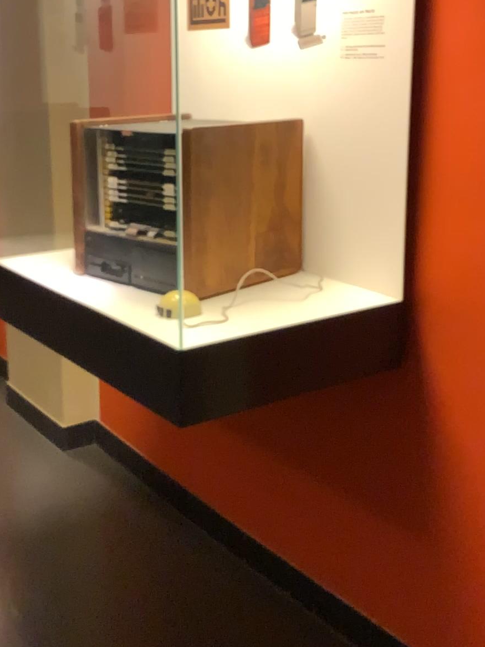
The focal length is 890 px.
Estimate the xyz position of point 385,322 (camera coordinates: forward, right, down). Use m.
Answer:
(1.94, 0.31, 0.00)

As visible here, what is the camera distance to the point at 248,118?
7.37 ft

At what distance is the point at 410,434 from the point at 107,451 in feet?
5.04

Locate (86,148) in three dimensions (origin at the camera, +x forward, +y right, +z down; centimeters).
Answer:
(207, -37, -42)

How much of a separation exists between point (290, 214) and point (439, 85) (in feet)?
1.50

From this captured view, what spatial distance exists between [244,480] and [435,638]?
28.2 inches

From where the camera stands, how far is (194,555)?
2.67 metres

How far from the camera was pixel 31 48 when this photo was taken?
9.76 feet

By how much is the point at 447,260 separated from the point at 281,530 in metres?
1.00

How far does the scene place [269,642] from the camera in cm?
229

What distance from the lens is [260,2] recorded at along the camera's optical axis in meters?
2.16

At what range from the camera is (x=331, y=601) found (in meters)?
2.37

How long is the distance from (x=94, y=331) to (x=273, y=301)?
1.27 ft

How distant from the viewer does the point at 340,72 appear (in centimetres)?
198

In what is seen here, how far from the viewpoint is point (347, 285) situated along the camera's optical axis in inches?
80.0

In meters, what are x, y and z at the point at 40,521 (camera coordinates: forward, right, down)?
(2.82, -0.63, 0.62)

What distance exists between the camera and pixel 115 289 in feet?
6.56
